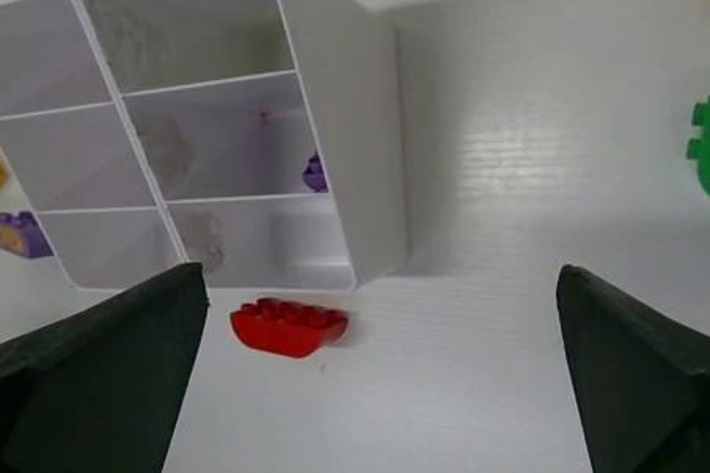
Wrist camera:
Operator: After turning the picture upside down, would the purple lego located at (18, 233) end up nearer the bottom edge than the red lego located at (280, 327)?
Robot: yes
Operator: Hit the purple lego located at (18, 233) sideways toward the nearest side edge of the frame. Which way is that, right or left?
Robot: left
